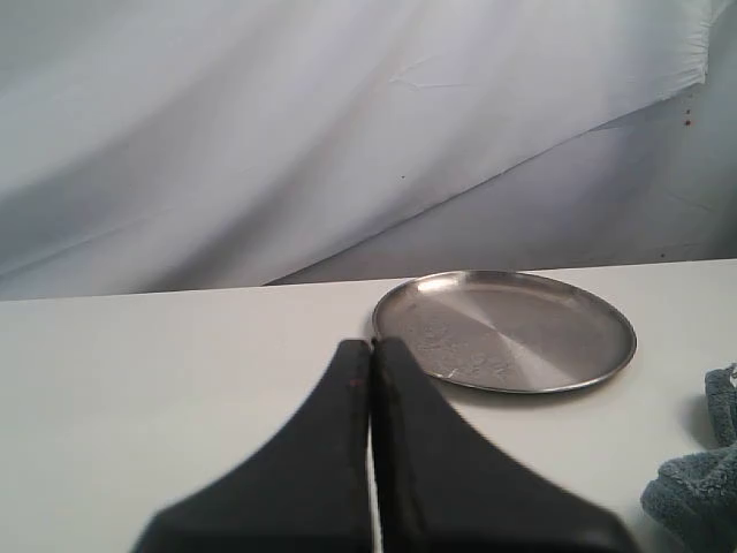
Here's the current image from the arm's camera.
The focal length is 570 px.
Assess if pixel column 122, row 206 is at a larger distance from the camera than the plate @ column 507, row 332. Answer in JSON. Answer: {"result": true}
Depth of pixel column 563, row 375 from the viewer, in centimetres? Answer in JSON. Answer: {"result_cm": 38.1}
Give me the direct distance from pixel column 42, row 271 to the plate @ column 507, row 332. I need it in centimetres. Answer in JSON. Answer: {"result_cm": 54.2}
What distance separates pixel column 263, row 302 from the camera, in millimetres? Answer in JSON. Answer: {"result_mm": 522}
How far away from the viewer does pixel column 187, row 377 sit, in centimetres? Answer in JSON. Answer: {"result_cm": 40.8}
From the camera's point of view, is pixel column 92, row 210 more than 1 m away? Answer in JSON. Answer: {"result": false}
